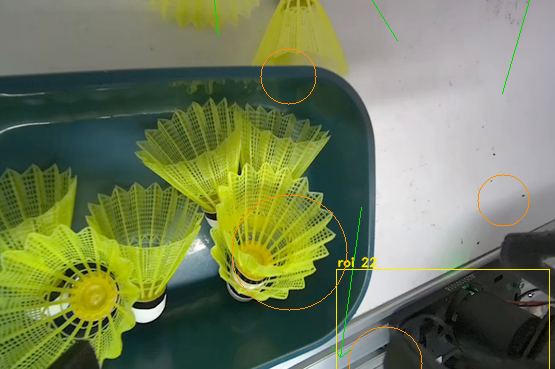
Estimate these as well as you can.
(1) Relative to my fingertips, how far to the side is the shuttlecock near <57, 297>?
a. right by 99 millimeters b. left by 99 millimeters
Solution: b
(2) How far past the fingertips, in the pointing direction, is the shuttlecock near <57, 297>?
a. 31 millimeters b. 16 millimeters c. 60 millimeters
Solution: c
